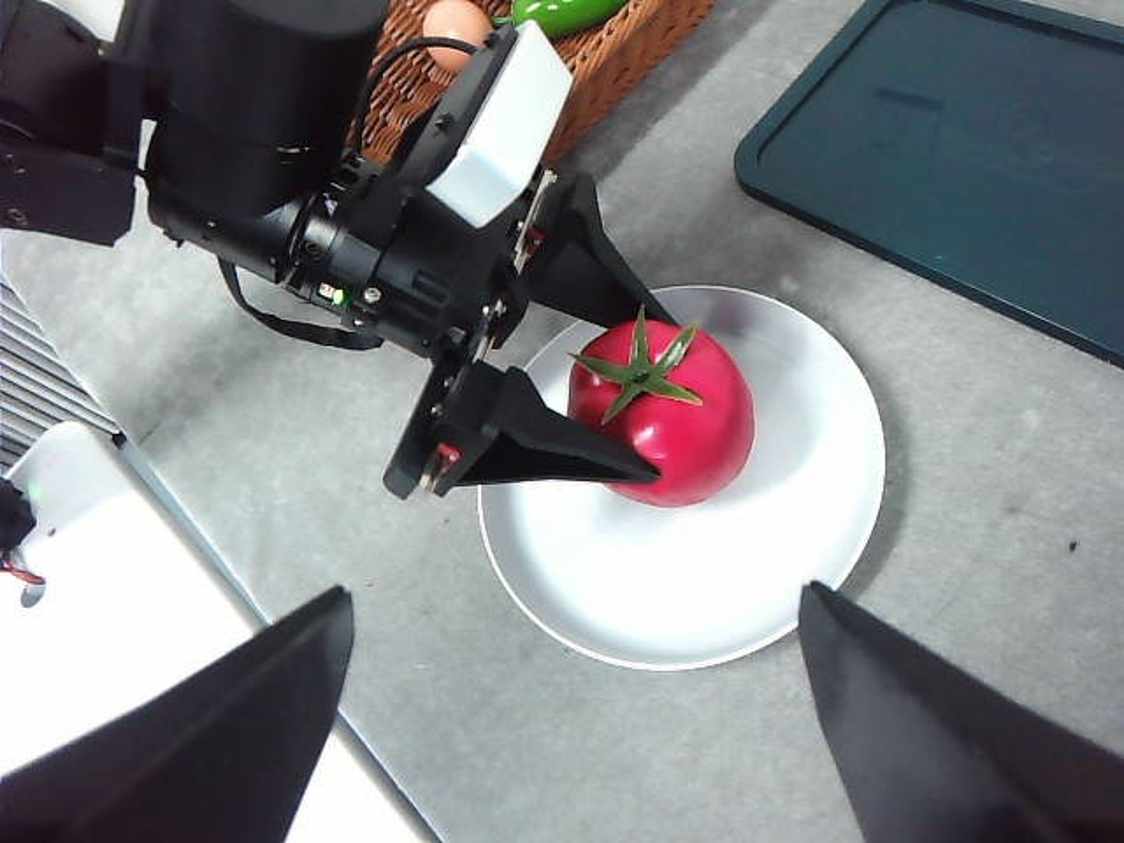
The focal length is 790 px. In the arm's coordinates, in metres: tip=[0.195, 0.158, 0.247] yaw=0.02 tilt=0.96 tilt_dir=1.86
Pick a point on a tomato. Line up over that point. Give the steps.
Tomato: pixel (657, 385)
Going straight down, the gripper lands at: (785, 781)
Error right in the image ≈ -0.017 m
Error up in the image ≈ 0.127 m
Image right, in the arm's axes = (cos(yaw), sin(yaw)) = (cos(0.02), sin(0.02)) = (1.000, 0.020)
Image up, in the arm's axes = (-sin(yaw), cos(yaw)) = (-0.020, 1.000)
Move = error right × image right + error up × image up = -0.017 × (1.000, 0.020) + 0.127 × (-0.020, 1.000) = (-0.020, 0.127) m
New position = tip + move = (0.195, 0.158) + (-0.020, 0.127) = (0.175, 0.285) m
Length of the move = √((-0.020)² + 0.127²) = 0.129 m
Lined up before the move (within 0.02 m)? 0.129 ≥ 0.02, so no
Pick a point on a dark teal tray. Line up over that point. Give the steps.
Dark teal tray: pixel (951, 136)
Going straight down, the gripper lands at: (785, 781)
Error right in the image ≈ 0.122 m
Error up in the image ≈ 0.289 m
Image right, in the arm's axes = (cos(yaw), sin(yaw)) = (cos(0.02), sin(0.02)) = (1.000, 0.020)
Image up, in the arm's axes = (-sin(yaw), cos(yaw)) = (-0.020, 1.000)
Move = error right × image right + error up × image up = 0.122 × (1.000, 0.020) + 0.289 × (-0.020, 1.000) = (0.116, 0.291) m
New position = tip + move = (0.195, 0.158) + (0.116, 0.291) = (0.311, 0.449) m
Length of the move = √(0.116² + 0.291²) = 0.313 m
Lined up before the move (within 0.02 m)? 0.313 ≥ 0.02, so no
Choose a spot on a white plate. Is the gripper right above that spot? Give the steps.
White plate: pixel (634, 583)
Going straight down, the gripper lands at: (785, 781)
Error right in the image ≈ -0.053 m
Error up in the image ≈ 0.081 m
Image right, in the arm's axes = (cos(yaw), sin(yaw)) = (cos(0.02), sin(0.02)) = (1.000, 0.020)
Image up, in the arm's axes = (-sin(yaw), cos(yaw)) = (-0.020, 1.000)
Move = error right × image right + error up × image up = -0.053 × (1.000, 0.020) + 0.081 × (-0.020, 1.000) = (-0.055, 0.080) m
New position = tip + move = (0.195, 0.158) + (-0.055, 0.080) = (0.140, 0.238) m
Length of the move = √((-0.055)² + 0.080²) = 0.097 m
Lined up (within 0.02 m)? 0.097 ≥ 0.02, so no
